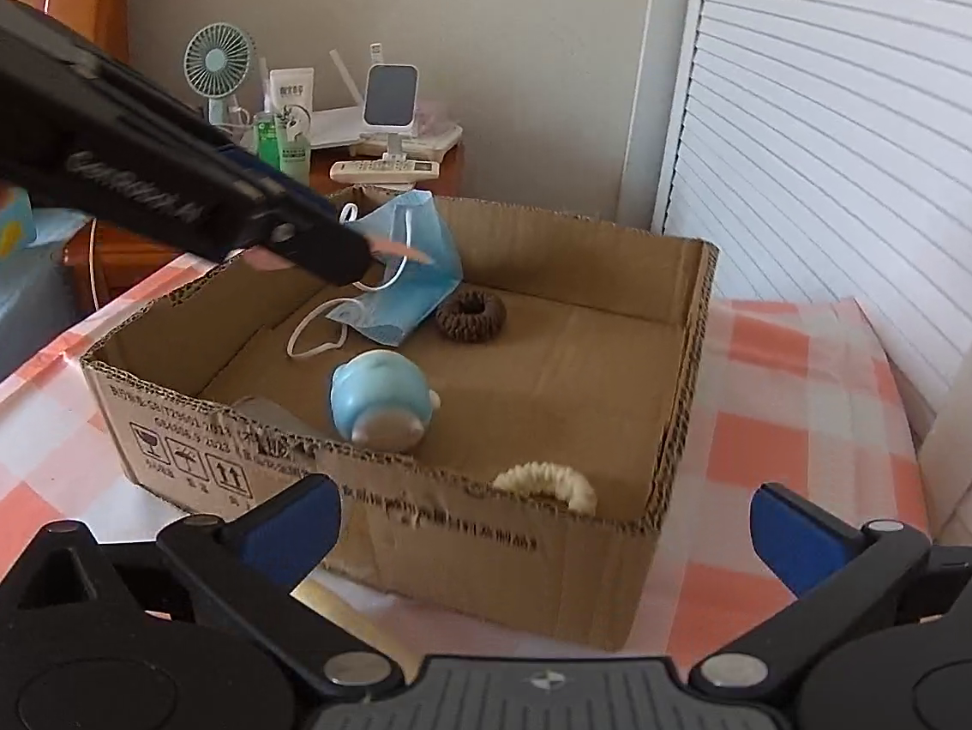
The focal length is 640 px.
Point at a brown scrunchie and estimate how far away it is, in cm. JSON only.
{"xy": [471, 316], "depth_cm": 36.7}
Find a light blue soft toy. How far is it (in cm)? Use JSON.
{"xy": [381, 401], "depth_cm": 26.0}
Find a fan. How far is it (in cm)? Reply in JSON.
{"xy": [220, 62], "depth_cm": 69.9}
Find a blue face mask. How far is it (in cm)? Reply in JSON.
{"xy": [416, 280], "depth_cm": 38.3}
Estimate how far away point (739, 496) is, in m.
0.298
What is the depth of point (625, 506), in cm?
26.7
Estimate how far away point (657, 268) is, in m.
0.397
